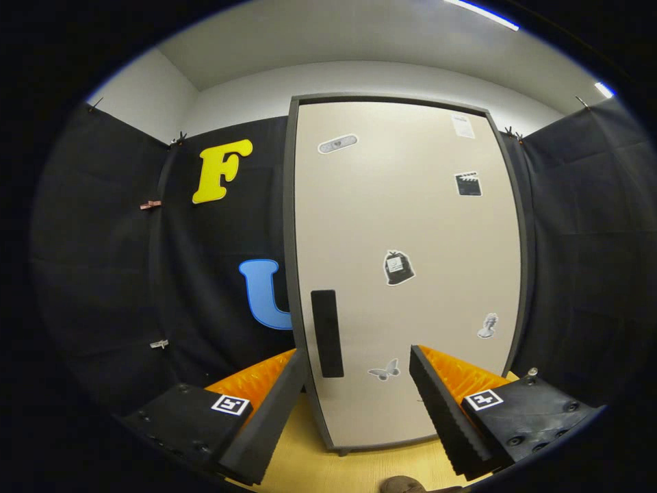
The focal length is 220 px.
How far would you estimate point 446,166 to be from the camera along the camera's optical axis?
296mm

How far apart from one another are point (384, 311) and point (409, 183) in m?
0.216

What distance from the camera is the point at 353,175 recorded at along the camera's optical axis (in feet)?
1.028

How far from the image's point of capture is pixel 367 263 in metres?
0.303

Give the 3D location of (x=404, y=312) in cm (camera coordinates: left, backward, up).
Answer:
(-10.7, -29.2, -10.8)

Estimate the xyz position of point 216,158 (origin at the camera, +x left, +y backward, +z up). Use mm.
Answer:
(560, -925, 492)

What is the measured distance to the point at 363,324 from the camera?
299 mm

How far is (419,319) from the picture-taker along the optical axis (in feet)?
0.948

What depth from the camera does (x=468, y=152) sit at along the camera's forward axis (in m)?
0.292

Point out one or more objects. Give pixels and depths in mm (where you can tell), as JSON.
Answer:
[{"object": "black vertical handle", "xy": [327, 334], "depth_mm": 303}, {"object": "light wooden floor", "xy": [358, 465]}, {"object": "tall beige shoe cabinet", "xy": [406, 274], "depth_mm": 295}]

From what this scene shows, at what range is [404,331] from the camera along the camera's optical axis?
29.1 centimetres

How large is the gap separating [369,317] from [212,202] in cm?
89.8

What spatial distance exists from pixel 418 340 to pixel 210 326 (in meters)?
0.844

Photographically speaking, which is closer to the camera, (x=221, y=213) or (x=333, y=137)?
(x=333, y=137)

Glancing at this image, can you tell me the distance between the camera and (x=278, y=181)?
0.894 meters

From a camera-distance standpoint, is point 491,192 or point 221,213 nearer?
point 491,192

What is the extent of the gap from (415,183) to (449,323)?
24.8cm
